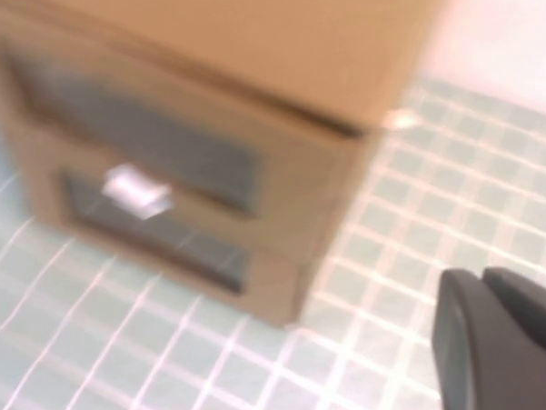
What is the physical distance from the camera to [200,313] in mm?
521

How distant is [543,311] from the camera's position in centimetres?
8.5

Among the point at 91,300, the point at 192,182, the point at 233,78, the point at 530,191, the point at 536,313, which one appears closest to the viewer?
the point at 536,313

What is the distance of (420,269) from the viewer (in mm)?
552

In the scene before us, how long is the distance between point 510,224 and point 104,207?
0.411 metres

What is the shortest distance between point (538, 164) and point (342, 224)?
0.238 metres

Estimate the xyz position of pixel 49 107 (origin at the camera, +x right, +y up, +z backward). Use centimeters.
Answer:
(-17.1, 7.5, -42.3)

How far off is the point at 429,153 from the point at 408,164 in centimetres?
3.0

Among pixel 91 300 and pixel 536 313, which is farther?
pixel 91 300

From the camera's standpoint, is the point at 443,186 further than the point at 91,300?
Yes

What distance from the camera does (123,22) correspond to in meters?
0.310

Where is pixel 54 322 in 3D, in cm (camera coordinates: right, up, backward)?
(-20.3, -10.9, -51.1)

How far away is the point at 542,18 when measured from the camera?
1.852ft

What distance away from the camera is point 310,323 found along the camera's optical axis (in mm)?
519

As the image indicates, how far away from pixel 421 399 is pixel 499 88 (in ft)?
1.234

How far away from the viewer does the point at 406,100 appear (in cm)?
67.3

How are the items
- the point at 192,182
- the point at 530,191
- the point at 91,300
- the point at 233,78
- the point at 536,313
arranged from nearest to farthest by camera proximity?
the point at 536,313 < the point at 233,78 < the point at 192,182 < the point at 91,300 < the point at 530,191

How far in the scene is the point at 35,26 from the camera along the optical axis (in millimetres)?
318

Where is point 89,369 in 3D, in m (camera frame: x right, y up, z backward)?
(-0.163, -0.146, -0.489)

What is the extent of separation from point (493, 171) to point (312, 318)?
0.272 m

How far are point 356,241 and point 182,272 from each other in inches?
7.21

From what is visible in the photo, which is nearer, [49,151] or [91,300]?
[49,151]

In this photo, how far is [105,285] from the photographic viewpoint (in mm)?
531
